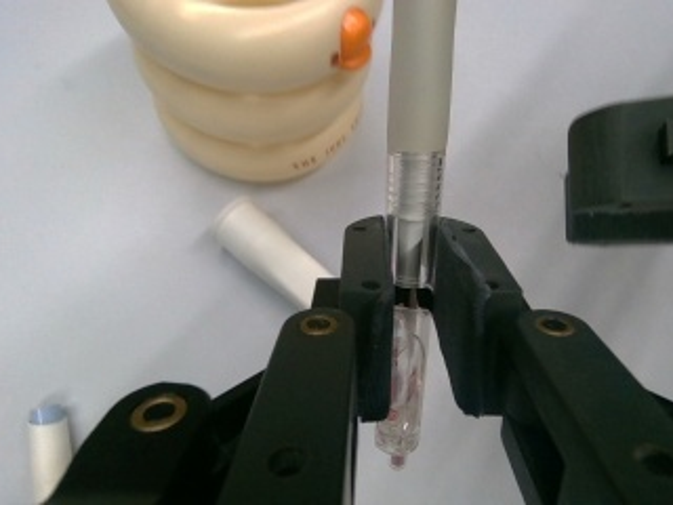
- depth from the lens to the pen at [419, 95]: 92 mm
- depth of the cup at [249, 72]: 154 mm
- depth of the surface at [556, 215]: 244 mm
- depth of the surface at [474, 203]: 242 mm
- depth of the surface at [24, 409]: 192 mm
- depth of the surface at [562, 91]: 278 mm
